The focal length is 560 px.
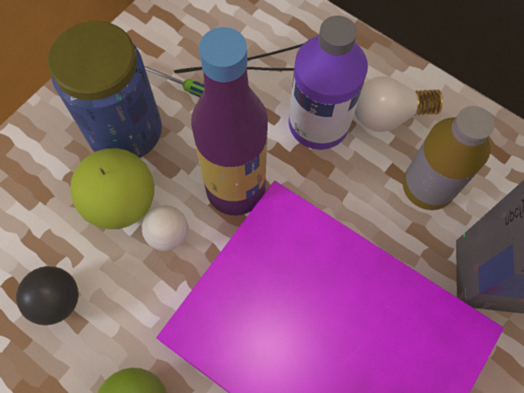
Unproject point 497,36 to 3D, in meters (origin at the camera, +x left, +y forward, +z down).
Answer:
(-0.358, 0.858, -0.243)

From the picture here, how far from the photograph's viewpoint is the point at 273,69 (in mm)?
618

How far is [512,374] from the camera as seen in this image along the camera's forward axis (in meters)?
0.505

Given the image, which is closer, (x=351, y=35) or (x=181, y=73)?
(x=351, y=35)

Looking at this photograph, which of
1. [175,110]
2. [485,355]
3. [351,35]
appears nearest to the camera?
[351,35]

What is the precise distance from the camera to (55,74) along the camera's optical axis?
46.0cm

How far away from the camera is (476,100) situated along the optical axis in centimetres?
60.9

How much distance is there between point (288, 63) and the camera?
62.4 centimetres

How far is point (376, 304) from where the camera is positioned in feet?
1.644

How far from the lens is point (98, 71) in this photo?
0.461m

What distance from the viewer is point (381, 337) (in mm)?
491

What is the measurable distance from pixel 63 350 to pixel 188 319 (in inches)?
4.71

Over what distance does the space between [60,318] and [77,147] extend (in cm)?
18.2

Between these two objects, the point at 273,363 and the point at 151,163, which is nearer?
the point at 273,363

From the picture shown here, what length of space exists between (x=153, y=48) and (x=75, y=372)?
349mm

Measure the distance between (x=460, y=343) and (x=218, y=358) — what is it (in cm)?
21.0

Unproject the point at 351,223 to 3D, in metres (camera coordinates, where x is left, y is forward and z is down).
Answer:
(-0.088, 0.556, 0.027)
